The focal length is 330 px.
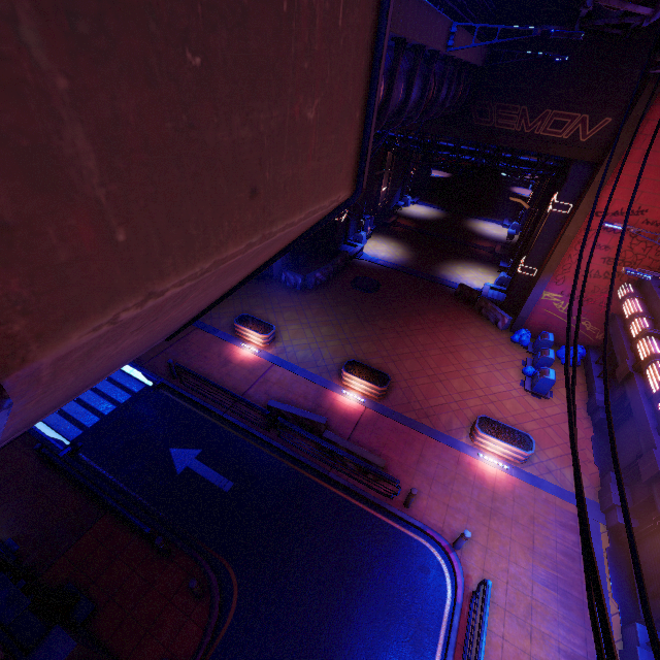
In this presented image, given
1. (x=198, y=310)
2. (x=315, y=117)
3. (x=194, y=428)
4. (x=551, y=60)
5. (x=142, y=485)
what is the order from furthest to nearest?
(x=551, y=60) > (x=194, y=428) > (x=142, y=485) > (x=198, y=310) > (x=315, y=117)

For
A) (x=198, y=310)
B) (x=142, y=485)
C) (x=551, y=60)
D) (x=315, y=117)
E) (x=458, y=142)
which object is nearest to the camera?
(x=315, y=117)

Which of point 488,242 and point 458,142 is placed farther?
point 488,242

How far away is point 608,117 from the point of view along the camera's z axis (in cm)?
1504

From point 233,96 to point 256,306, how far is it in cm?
1882

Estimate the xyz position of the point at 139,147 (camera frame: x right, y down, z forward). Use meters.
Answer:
(-0.68, -0.65, 1.18)

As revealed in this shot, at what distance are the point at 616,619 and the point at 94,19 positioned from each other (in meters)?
15.6

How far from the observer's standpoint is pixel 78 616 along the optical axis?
8.48 metres

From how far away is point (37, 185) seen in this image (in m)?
0.96

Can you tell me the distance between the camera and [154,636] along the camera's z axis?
841 cm

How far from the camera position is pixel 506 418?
1501 centimetres

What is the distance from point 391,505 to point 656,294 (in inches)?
571

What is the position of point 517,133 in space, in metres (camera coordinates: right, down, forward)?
(9.52, -9.99, 16.78)

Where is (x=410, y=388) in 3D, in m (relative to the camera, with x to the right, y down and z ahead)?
(3.90, 2.80, 15.88)

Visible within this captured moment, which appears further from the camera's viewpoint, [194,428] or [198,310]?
[194,428]

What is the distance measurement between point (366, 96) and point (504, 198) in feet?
164

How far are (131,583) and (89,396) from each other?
7973mm

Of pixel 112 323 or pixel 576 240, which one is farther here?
pixel 576 240

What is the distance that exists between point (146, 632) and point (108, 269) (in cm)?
1144

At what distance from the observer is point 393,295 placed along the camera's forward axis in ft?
73.2

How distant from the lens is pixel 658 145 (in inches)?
530

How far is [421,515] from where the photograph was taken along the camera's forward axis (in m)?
11.4

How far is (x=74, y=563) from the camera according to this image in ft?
30.9
